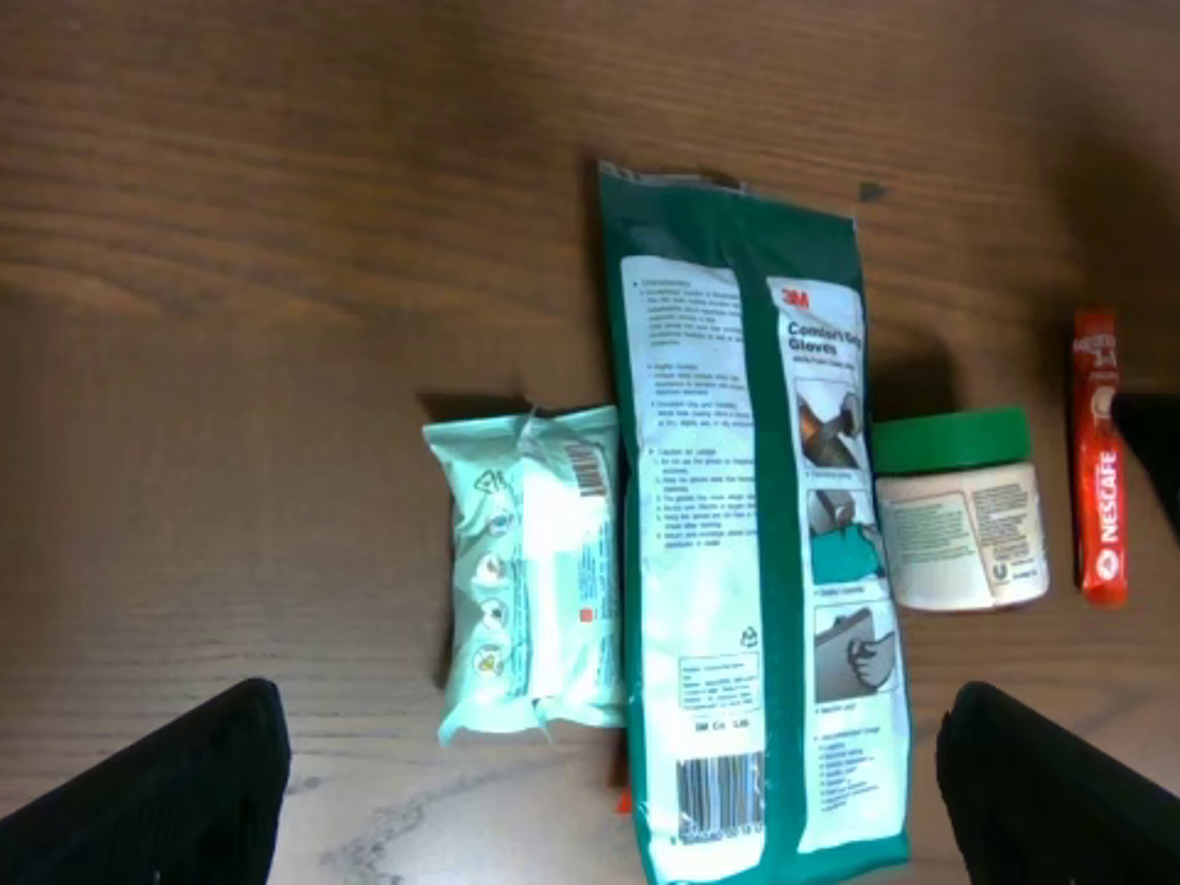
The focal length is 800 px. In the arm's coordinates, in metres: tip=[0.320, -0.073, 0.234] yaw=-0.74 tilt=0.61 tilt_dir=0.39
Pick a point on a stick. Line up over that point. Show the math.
Stick: at (1100, 456)
Going straight down, the gripper lands at: (434, 577)
Gap right in the picture ≈ 0.326 m
Gap up in the picture ≈ 0.057 m
Picture right, in the arm's axes = (cos(yaw), sin(yaw)) = (cos(-0.74), sin(-0.74)) = (0.738, -0.674)
Picture up, in the arm's axes = (-sin(yaw), cos(yaw)) = (0.674, 0.738)
Move = gap right * picture right + gap up * picture up = 0.326 * (0.738, -0.674) + 0.057 * (0.674, 0.738) = (0.279, -0.178) m
New position = tip + move = (0.320, -0.073) + (0.279, -0.178) = (0.599, -0.251) m
Distance to move = sqrt(0.279^2 + (-0.178)^2) = 0.331 m
Lined up before the move (within 0.02 m)? 0.331 >= 0.02, so no
